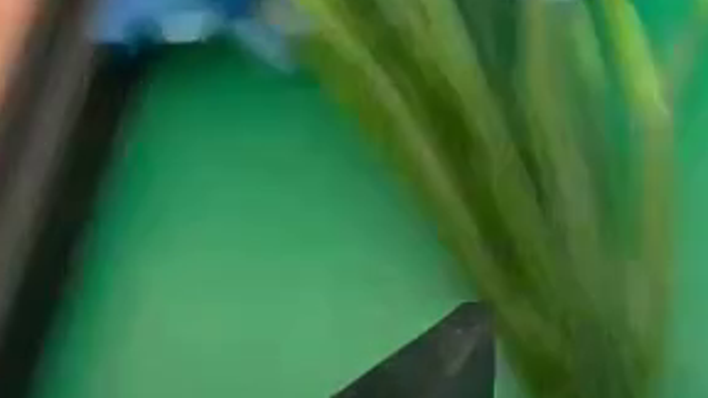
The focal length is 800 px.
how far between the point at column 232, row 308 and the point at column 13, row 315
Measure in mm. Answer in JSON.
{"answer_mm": 46}
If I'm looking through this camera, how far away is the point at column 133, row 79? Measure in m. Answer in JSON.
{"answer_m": 0.210}
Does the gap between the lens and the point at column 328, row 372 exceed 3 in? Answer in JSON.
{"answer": true}
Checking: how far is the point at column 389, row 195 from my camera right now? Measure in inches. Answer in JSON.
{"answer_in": 7.1}
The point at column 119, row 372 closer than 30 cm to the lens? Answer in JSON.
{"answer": true}
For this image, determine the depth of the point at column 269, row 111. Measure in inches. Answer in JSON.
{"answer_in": 7.7}
